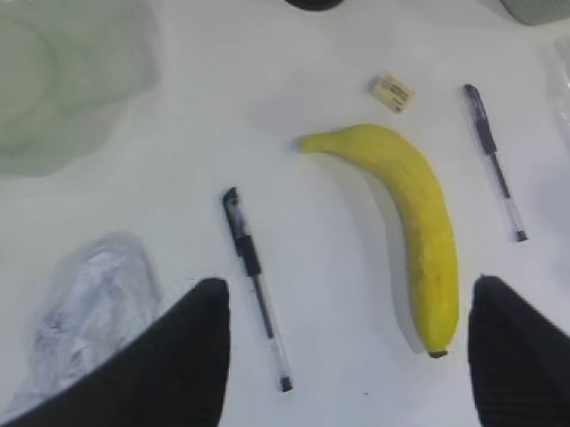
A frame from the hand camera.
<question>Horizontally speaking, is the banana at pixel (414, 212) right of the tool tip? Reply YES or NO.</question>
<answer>YES</answer>
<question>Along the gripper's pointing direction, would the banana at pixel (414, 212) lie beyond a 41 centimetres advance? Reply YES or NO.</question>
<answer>NO</answer>
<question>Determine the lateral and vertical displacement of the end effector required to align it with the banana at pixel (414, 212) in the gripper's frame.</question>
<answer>right: 5.4 centimetres, down: 11.4 centimetres</answer>
